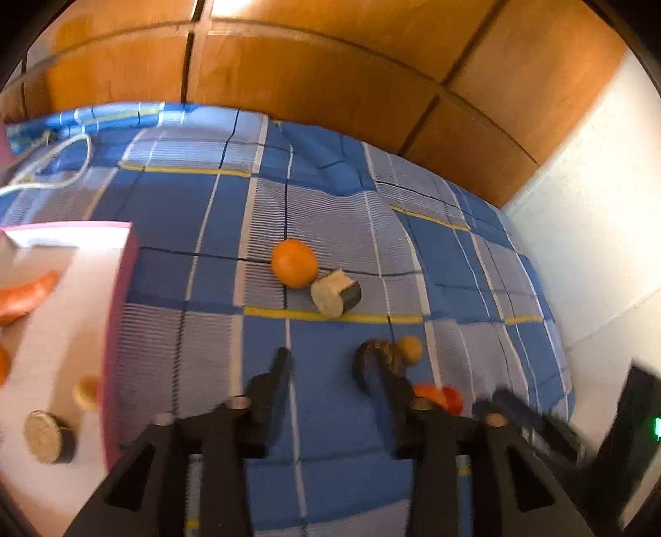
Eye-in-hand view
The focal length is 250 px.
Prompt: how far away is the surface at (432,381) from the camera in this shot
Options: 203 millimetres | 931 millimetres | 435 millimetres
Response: 203 millimetres

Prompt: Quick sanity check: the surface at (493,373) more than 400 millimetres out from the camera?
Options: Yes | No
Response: No

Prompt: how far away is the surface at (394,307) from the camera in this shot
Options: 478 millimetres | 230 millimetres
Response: 230 millimetres

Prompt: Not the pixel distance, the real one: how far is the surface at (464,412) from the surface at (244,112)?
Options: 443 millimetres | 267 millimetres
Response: 443 millimetres

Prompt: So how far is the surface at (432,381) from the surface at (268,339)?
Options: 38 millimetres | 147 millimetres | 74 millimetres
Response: 147 millimetres

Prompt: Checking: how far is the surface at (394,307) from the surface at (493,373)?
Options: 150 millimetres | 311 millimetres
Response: 150 millimetres

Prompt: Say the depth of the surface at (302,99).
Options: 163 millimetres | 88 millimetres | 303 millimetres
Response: 303 millimetres

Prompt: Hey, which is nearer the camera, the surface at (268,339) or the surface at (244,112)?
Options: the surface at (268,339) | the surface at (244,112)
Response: the surface at (268,339)

